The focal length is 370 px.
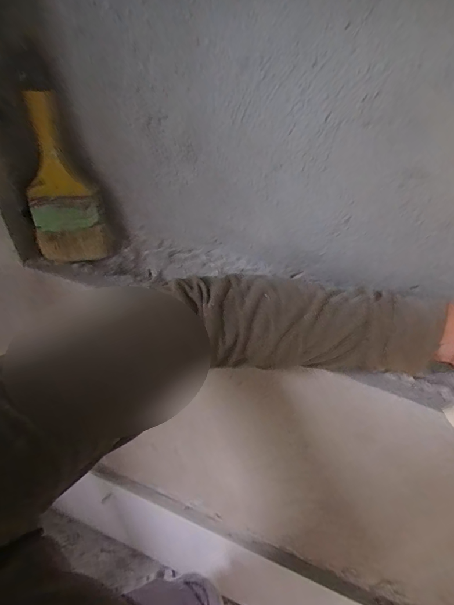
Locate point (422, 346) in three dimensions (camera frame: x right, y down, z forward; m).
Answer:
(0.159, 0.035, 0.299)

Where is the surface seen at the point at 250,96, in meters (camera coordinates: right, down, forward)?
(0.020, -0.172, 0.309)

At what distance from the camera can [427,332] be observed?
0.954 feet

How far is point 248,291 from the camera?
316 millimetres

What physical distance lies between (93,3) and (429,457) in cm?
52.0

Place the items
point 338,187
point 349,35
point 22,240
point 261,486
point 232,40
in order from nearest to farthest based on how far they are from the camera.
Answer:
point 349,35, point 232,40, point 338,187, point 22,240, point 261,486

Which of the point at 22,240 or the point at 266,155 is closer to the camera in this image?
the point at 266,155

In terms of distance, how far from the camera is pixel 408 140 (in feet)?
0.944

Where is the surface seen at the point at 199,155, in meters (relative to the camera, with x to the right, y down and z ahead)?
(-0.027, -0.144, 0.362)

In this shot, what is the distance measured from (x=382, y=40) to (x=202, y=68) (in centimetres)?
14.0

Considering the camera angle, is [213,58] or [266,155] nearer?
[213,58]

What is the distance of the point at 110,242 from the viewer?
1.485 ft

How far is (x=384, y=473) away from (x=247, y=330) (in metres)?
0.273

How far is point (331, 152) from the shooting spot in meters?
0.316

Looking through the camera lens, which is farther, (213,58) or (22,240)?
(22,240)

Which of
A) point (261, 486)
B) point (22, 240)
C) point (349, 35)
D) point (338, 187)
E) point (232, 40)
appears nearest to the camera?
point (349, 35)

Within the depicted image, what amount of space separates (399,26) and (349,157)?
0.298 feet

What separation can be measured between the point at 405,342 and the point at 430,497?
9.82 inches

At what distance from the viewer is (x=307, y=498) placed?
1.809ft

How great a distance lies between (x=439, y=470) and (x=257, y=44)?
17.33 inches

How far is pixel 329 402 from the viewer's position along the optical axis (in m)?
0.384

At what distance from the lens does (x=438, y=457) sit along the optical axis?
14.93 inches

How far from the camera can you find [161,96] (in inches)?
13.28
